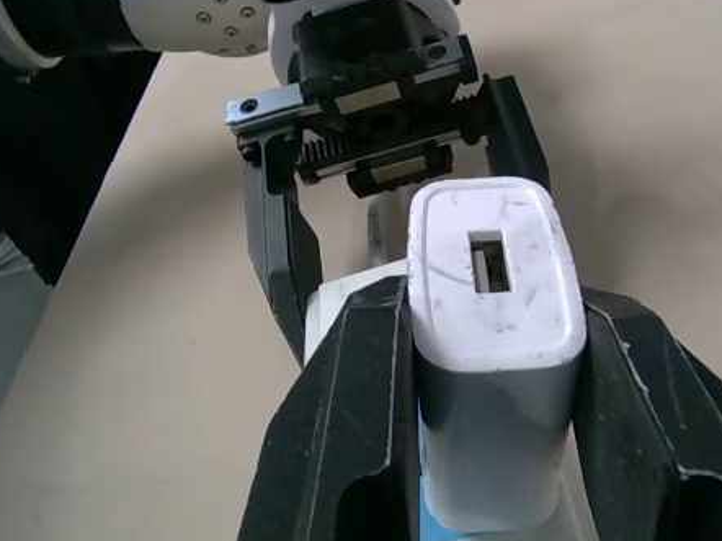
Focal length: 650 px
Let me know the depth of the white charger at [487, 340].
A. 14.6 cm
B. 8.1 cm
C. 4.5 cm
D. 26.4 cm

B

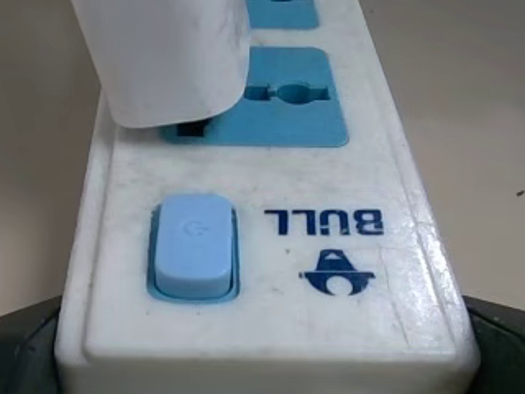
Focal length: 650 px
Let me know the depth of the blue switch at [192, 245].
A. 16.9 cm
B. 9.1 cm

B

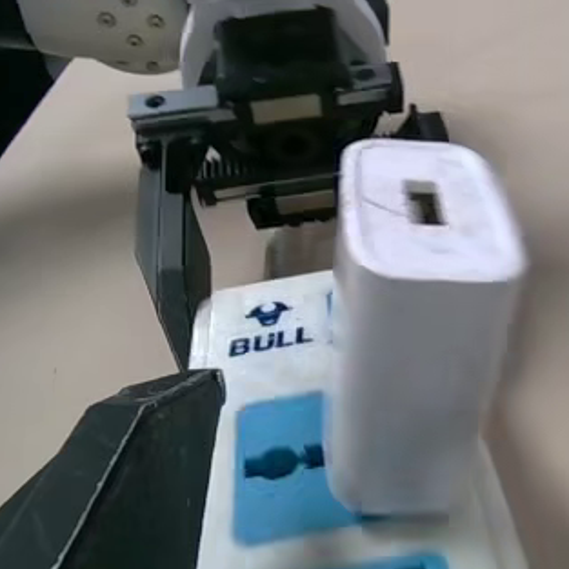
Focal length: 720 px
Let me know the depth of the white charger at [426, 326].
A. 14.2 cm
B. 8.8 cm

B

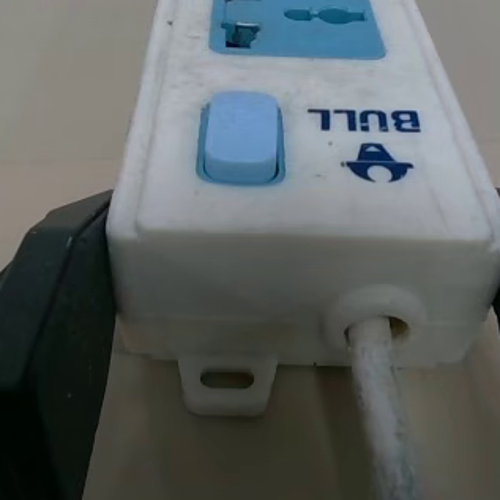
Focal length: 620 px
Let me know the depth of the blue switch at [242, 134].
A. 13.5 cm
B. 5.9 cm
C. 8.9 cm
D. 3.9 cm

C

